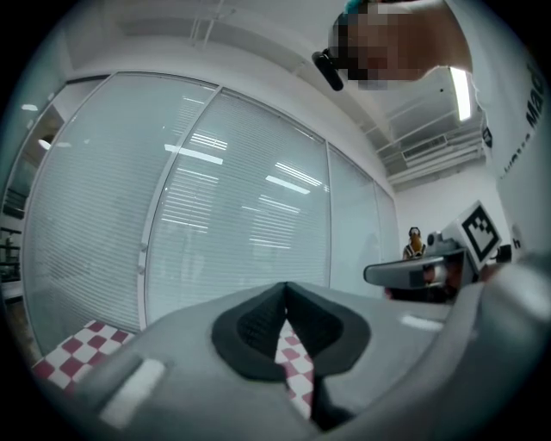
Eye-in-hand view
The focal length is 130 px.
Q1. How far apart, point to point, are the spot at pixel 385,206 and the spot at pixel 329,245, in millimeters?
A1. Approximately 1975 millimeters

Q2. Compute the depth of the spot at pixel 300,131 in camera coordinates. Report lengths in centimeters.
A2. Approximately 118.4 centimeters

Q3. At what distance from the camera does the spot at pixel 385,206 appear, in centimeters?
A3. Approximately 211.2 centimeters

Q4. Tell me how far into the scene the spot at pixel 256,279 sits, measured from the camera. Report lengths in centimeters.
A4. Approximately 72.4 centimeters

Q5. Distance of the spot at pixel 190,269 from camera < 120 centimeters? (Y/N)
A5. Y

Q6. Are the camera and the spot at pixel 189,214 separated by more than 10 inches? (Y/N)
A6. Y

